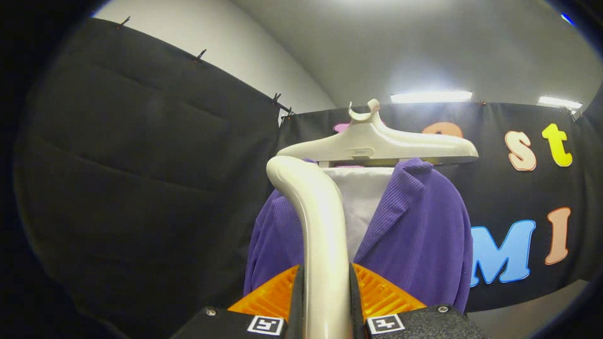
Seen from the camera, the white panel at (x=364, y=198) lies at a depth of 11 inches.
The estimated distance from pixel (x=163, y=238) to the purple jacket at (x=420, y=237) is 31 inches.
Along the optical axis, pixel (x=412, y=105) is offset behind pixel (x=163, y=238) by 13 inches.
